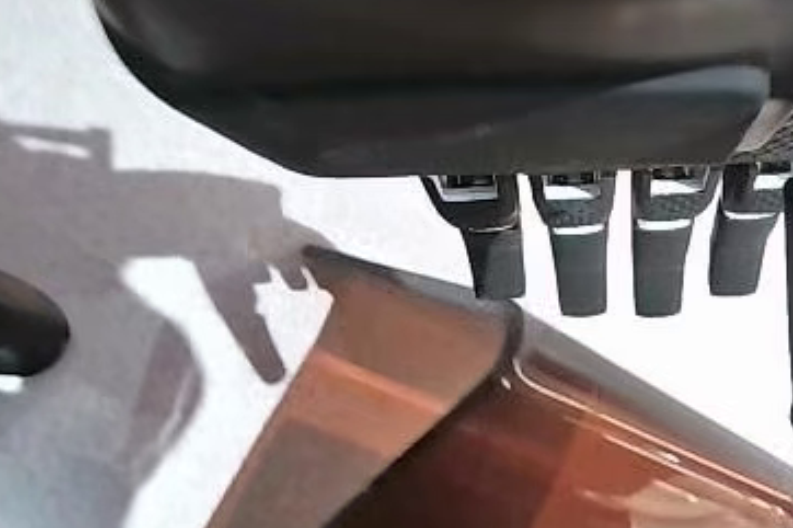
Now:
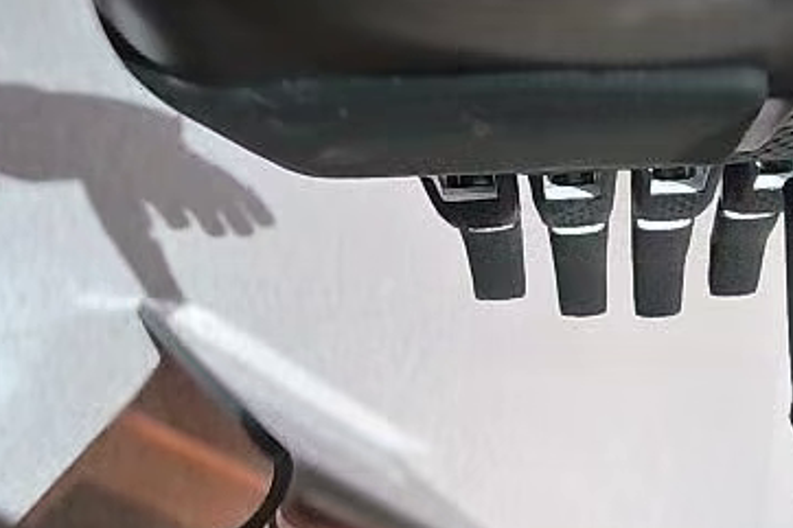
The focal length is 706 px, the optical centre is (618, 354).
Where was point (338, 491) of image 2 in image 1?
[555, 337]
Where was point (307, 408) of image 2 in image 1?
hidden
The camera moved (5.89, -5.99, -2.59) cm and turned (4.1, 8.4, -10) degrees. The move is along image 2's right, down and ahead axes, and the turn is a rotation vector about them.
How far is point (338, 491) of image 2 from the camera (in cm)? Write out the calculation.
Match in image 1: (555, 337)
Lens distortion: small
Corrected for the turn = (555, 337) rotated by (-4.1, -8.4, 10) degrees = (449, 367)
Shift in y = 367 - 491 = -124 px
Pixels from centre = 367 - 354 = 13 px
Depth = (focal length × move down - pixels from centre × move ahead) / shift = (706 × (-5.99) - 13 × (-2.59)) / (-124) = (-4228.94 - (-33.67)) / (-124) = -4195.27 / (-124) = 33.8 cm
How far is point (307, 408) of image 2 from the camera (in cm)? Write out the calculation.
Match in image 1: hidden, so can't triangulate
Depth ≈ 67.6 cm
